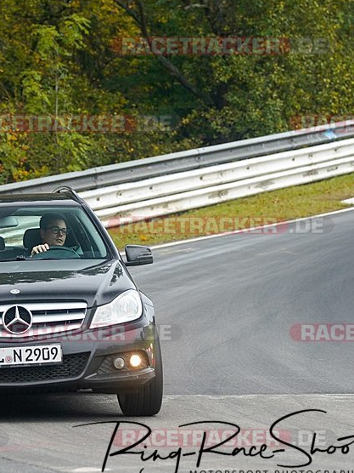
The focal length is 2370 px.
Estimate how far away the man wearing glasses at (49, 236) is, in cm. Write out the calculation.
Edge pixels: (52, 213), (39, 253)
Real size ≈ 32.1 cm
Size in the image = sqrt((52 - 39)^2 + (253 - 213)^2) = 42 px
Distance = focal length * real size / size in the image = 2370 * 32.1 / 42 = 1811.4 cm
